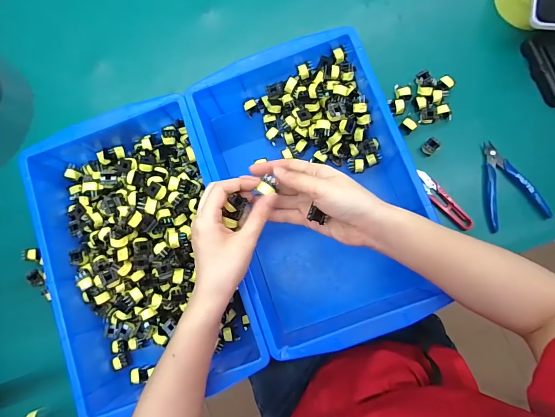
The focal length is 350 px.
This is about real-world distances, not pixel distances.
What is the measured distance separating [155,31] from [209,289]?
1.562ft

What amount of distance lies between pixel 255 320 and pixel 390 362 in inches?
8.83

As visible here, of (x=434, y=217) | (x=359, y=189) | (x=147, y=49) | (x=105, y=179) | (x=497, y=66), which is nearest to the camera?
(x=359, y=189)

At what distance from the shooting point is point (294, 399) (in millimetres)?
562

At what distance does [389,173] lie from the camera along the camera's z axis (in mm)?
475

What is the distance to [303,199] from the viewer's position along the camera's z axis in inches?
15.12

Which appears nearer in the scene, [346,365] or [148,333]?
[148,333]

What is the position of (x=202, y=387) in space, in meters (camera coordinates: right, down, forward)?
(-0.078, 0.188, 0.368)

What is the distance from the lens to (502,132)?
0.530 metres

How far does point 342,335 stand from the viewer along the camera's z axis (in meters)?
0.397

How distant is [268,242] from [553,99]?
0.429 m

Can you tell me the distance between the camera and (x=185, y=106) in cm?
44.6

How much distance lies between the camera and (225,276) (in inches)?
13.26

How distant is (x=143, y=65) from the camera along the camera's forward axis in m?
0.560

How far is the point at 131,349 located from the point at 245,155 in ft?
1.012

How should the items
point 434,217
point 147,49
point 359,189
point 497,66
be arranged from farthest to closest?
point 147,49 > point 497,66 > point 434,217 > point 359,189

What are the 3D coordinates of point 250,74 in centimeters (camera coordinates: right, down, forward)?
(-3.5, -17.5, 45.9)

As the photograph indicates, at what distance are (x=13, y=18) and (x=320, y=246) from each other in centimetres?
61.0

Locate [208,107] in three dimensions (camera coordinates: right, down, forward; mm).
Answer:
(-100, -145, 507)

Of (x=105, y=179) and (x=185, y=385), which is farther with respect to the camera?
(x=105, y=179)

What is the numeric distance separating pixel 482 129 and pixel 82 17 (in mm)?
689

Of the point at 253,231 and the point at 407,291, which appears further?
the point at 407,291

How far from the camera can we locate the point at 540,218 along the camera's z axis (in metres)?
0.463
